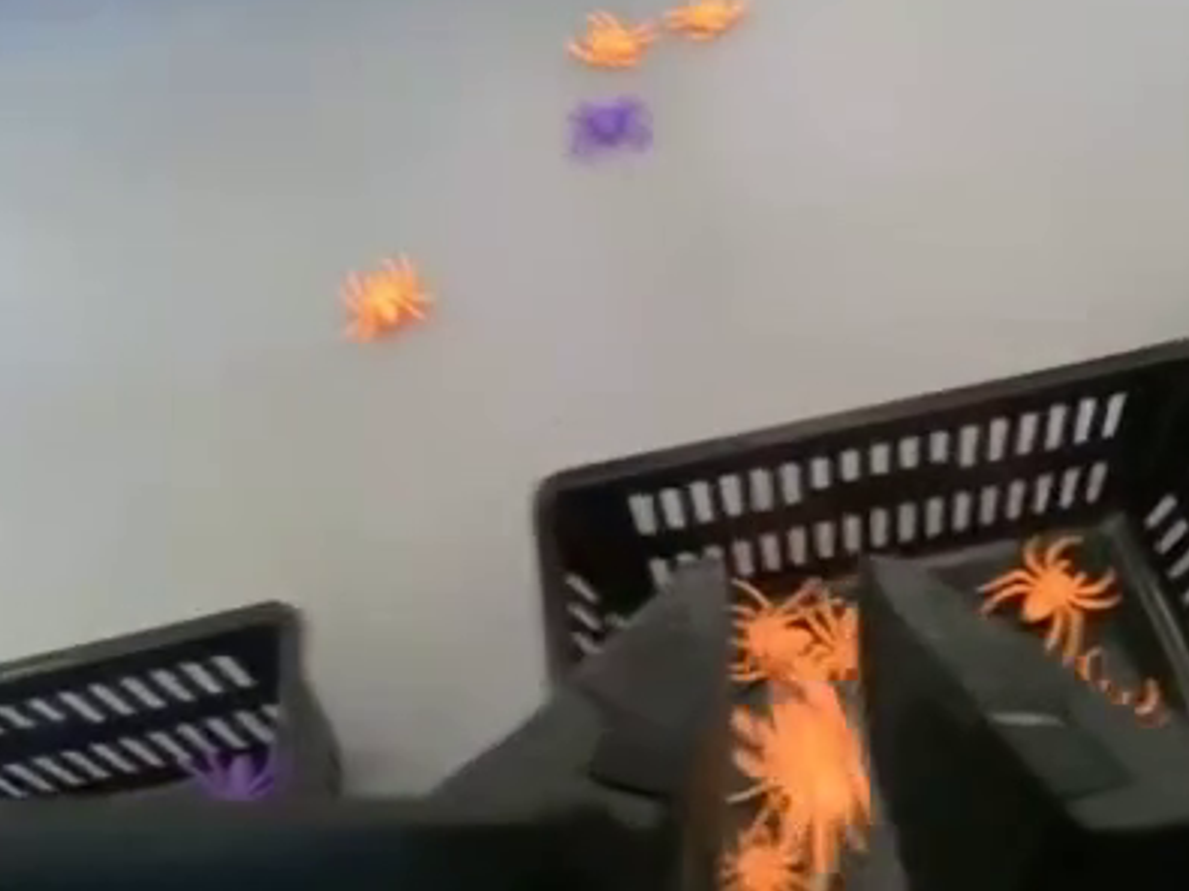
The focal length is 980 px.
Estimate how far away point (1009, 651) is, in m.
0.080
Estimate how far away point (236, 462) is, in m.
0.297
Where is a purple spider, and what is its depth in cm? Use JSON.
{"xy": [603, 121], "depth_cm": 35.9}
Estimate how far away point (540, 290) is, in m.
0.320
